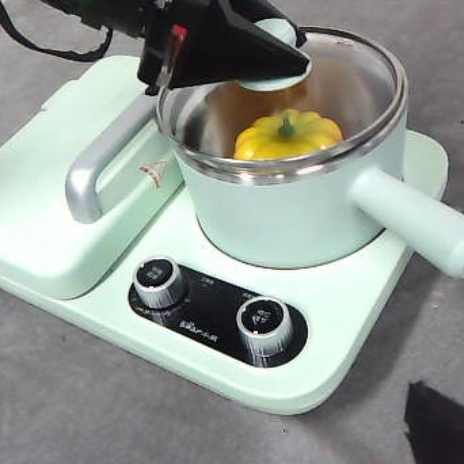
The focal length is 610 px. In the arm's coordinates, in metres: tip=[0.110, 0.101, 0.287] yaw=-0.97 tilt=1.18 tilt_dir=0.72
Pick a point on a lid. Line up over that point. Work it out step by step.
Lid: pixel (360, 71)
Going straight down, the gripper lands: below the picture
Offset right in the picture: about 0.090 m
Offset up in the picture: about 0.319 m
Picture right, in the arm's axes = (cos(yaw), sin(yaw)) = (cos(-0.97), sin(-0.97)) = (0.565, -0.825)
Picture up, in the arm's axes = (-sin(yaw), cos(yaw)) = (0.825, 0.565)
Move = offset right * picture right + offset up * picture up = 0.090 * (0.565, -0.825) + 0.319 * (0.825, 0.565) = (0.314, 0.106) m
Goal = tip + move = (0.110, 0.101) + (0.314, 0.106) = (0.424, 0.207) m
Length of the move = sqrt(0.314^2 + 0.106^2) = 0.331 m
Lined up before the move (within 0.02 m)? 0.331 >= 0.02, so no
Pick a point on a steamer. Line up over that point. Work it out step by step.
Steamer: pixel (305, 215)
Going straight down, the gripper lands: below the picture
Offset right in the picture: about 0.036 m
Offset up in the picture: about 0.222 m
Picture right, in the arm's axes = (cos(yaw), sin(yaw)) = (cos(-0.97), sin(-0.97)) = (0.565, -0.825)
Picture up, in the arm's axes = (-sin(yaw), cos(yaw)) = (0.825, 0.565)
Move = offset right * picture right + offset up * picture up = 0.036 * (0.565, -0.825) + 0.222 * (0.825, 0.565) = (0.203, 0.096) m
Goal = tip + move = (0.110, 0.101) + (0.203, 0.096) = (0.313, 0.197) m
Length of the move = sqrt(0.203^2 + 0.096^2) = 0.225 m
Lined up before the move (within 0.02 m)? 0.225 >= 0.02, so no
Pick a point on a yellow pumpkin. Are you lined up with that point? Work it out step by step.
Yellow pumpkin: pixel (288, 137)
Going straight down, the gripper lands: below the picture
Offset right in the picture: about 0.035 m
Offset up in the picture: about 0.297 m
Picture right, in the arm's axes = (cos(yaw), sin(yaw)) = (cos(-0.97), sin(-0.97)) = (0.565, -0.825)
Picture up, in the arm's axes = (-sin(yaw), cos(yaw)) = (0.825, 0.565)
Move = offset right * picture right + offset up * picture up = 0.035 * (0.565, -0.825) + 0.297 * (0.825, 0.565) = (0.265, 0.139) m
Goal = tip + move = (0.110, 0.101) + (0.265, 0.139) = (0.375, 0.240) m
Length of the move = sqrt(0.265^2 + 0.139^2) = 0.299 m
Lined up (within 0.02 m)? 0.299 >= 0.02, so no
